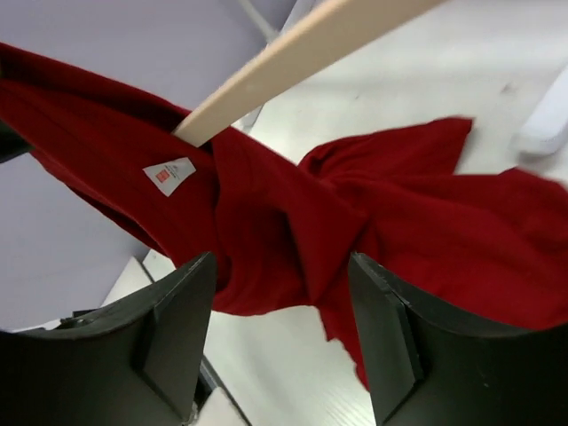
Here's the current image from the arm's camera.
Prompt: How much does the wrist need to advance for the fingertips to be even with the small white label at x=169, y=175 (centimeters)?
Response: 6.3 centimeters

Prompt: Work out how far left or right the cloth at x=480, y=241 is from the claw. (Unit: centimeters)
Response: right 15.4 centimeters

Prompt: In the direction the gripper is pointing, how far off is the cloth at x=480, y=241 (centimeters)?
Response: 7.8 centimeters

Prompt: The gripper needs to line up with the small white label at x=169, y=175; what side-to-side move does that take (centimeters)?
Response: left 6.4 centimeters

